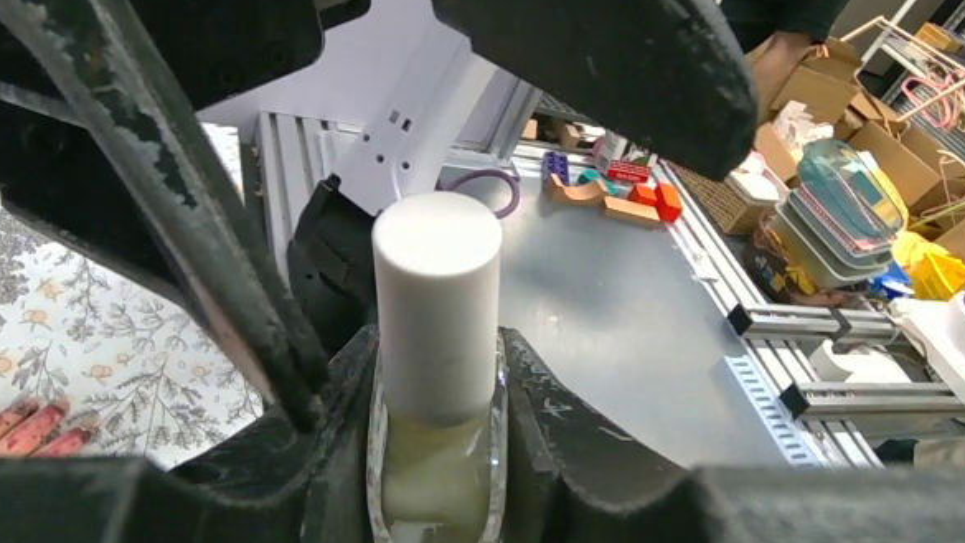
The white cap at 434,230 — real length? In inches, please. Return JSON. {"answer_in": 1.3}
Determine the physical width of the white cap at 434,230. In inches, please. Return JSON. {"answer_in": 0.6}
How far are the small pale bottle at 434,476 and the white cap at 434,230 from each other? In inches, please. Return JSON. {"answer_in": 1.4}
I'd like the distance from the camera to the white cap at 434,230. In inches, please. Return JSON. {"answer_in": 3.4}
